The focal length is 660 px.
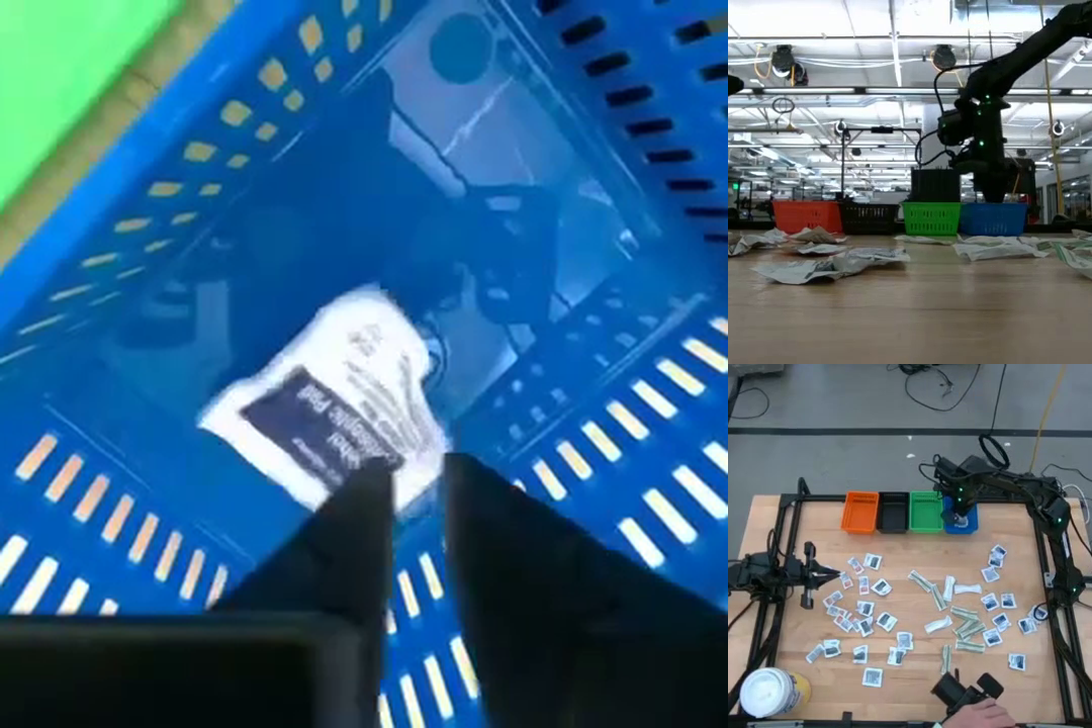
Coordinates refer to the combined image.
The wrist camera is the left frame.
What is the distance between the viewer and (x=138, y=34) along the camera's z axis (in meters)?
0.068

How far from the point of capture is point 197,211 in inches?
4.66

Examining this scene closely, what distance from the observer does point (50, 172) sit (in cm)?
12.3

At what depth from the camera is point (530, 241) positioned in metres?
0.136

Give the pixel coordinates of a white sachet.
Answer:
(338,407)

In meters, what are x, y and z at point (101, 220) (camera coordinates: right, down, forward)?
(-0.030, -0.016, 0.075)

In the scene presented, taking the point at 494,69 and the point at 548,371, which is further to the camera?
the point at 548,371

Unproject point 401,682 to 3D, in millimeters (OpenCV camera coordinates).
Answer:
(8, 66, 134)

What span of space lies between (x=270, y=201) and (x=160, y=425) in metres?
0.055

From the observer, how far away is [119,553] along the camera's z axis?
5.19 inches

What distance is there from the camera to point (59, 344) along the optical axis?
119 millimetres

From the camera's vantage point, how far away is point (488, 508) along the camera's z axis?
0.270ft

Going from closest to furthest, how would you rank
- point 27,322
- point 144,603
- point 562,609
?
point 562,609 → point 27,322 → point 144,603

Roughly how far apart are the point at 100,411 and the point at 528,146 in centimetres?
10.4

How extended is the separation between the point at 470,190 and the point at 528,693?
0.306 ft

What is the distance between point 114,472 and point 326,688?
0.118 meters

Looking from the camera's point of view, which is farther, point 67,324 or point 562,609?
point 67,324

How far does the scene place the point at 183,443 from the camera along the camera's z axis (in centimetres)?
14.5
